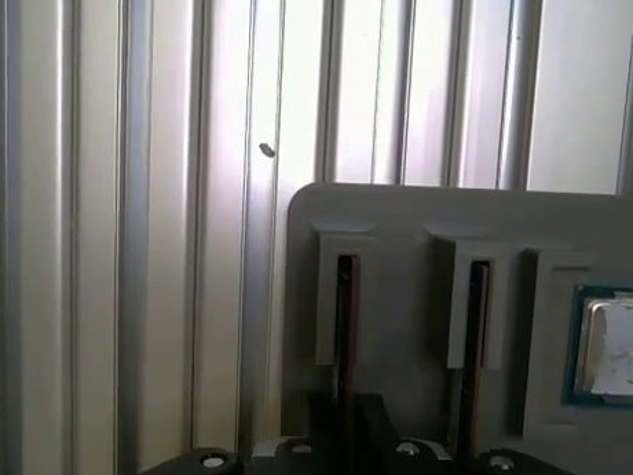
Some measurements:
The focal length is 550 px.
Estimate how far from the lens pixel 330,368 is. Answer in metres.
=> 0.164 metres or so.
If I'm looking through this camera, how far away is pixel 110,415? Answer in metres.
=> The camera is 0.174 metres from pixel 110,415.
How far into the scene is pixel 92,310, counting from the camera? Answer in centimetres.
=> Approximately 17.2 centimetres.
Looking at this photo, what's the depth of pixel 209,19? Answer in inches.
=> Somewhere near 6.6 inches.
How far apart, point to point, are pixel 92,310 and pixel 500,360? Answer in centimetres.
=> It's about 12.5 centimetres.
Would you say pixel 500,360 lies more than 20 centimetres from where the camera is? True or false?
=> false
